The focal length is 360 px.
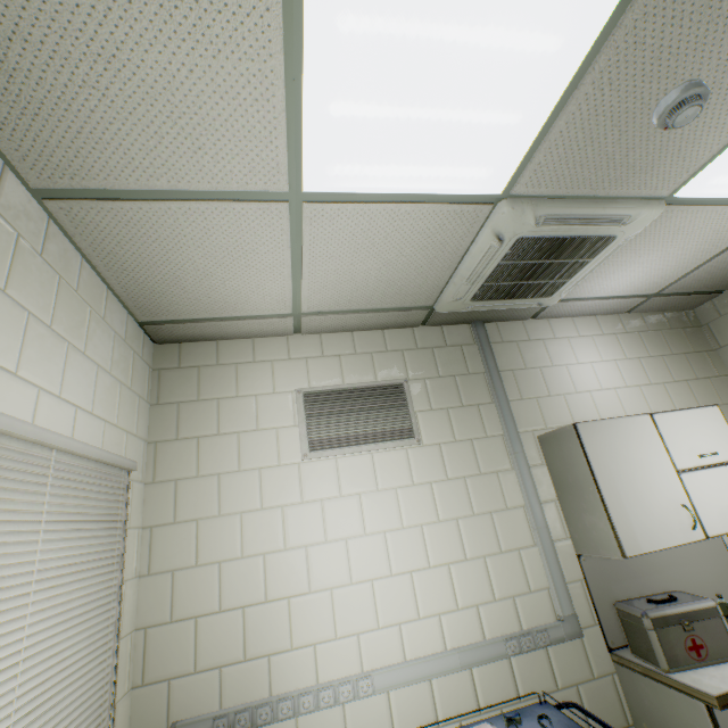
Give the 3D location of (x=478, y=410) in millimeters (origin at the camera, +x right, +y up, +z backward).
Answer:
(867, -349, -2760)

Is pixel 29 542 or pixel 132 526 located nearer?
pixel 29 542

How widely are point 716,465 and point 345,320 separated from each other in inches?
106

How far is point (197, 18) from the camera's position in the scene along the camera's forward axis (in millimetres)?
989

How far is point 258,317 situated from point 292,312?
0.23 m

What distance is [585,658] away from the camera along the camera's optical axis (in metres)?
2.22

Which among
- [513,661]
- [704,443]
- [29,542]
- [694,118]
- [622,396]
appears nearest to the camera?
[29,542]

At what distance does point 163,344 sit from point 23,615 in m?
1.75

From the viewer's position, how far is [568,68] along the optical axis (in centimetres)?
126

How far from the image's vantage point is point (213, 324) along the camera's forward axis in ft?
8.00

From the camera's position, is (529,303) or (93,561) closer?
(93,561)

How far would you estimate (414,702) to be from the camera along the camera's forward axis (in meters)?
2.01

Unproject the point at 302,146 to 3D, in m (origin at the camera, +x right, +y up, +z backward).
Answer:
(-0.24, 0.83, -1.39)

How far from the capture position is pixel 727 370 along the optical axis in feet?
10.9

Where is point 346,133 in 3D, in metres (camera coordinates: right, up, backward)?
(-0.07, 0.86, -1.35)

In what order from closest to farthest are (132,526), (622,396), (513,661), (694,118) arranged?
(694,118)
(132,526)
(513,661)
(622,396)

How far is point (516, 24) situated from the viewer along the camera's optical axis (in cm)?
112

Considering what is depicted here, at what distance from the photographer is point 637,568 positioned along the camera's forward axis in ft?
8.15

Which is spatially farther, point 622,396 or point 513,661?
point 622,396

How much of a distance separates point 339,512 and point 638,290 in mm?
2931

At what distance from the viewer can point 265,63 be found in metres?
1.11

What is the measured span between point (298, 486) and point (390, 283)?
1.43m

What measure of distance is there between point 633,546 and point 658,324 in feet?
7.38
